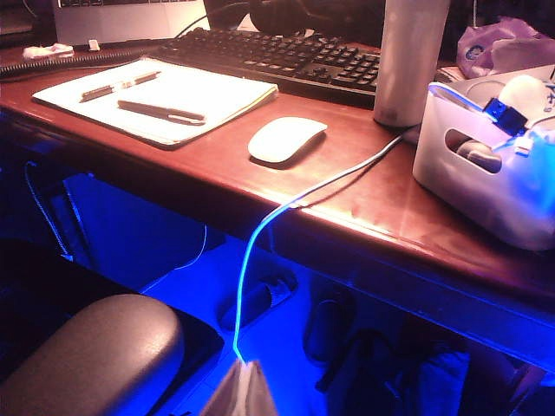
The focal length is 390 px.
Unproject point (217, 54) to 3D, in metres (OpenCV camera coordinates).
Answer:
(-0.120, -0.275, 0.699)

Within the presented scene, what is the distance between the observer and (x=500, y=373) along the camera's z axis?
2.337ft

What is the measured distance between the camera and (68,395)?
26.0 centimetres

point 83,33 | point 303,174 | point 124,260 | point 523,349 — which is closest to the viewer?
point 523,349

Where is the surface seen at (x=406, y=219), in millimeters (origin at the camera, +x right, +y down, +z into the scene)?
(105, 9, 339)

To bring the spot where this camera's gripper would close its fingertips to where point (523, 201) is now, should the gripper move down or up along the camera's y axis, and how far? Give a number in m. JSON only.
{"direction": "up", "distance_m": 0.043}

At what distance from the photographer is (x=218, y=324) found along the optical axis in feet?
3.800

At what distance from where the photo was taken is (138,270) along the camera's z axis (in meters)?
1.211

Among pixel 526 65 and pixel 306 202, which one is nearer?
pixel 306 202

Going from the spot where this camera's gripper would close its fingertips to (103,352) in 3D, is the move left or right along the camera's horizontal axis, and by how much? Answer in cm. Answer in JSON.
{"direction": "left", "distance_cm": 12.3}

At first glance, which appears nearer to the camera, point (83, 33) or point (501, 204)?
point (501, 204)

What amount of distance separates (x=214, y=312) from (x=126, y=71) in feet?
2.524

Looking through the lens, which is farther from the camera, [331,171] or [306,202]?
[331,171]

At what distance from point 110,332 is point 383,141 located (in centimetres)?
34.6

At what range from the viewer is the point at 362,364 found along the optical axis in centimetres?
101.6

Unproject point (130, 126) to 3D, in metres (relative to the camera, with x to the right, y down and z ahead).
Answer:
(-0.189, -0.101, 0.484)

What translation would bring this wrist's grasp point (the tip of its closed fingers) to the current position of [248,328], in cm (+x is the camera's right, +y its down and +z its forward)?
(-10.0, 32.3, 109.2)

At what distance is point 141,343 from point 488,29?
606mm

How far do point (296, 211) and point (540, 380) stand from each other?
0.602 m

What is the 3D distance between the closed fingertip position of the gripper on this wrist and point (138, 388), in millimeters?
225

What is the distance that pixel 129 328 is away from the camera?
0.307m

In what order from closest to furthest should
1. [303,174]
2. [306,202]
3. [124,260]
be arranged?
[306,202], [303,174], [124,260]

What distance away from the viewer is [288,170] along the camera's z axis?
41.1 cm

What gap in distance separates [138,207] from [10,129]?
55.7 cm

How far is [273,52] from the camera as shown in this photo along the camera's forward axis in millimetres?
676

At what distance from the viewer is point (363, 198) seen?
36.6 cm

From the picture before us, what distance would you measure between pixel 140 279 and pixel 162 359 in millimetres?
1006
